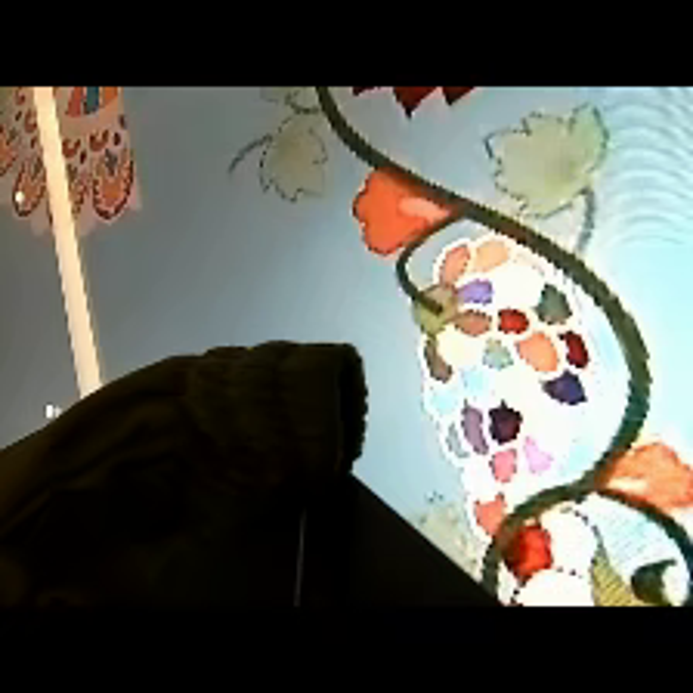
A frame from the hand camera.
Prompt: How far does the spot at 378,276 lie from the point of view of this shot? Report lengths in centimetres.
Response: 31.6 cm

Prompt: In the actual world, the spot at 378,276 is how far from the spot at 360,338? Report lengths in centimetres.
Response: 2.9 cm

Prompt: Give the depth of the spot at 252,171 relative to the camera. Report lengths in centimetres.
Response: 36.9 cm

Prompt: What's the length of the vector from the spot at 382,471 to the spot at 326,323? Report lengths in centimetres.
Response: 7.5 cm

